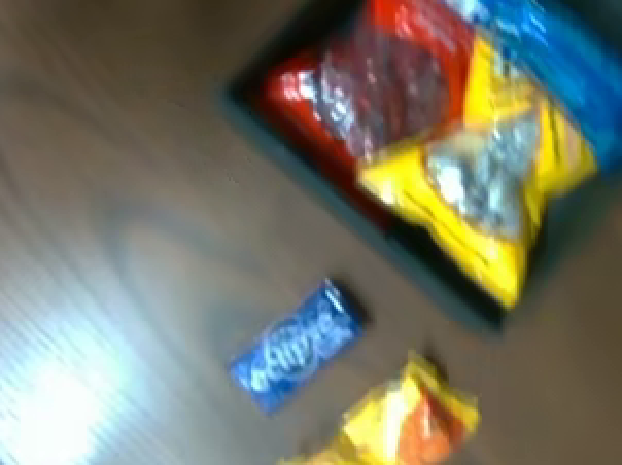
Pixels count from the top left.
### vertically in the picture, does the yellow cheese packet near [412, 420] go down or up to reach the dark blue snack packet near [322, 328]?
up

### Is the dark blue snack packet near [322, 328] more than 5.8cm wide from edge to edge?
no

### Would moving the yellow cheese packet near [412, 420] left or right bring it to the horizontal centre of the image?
left

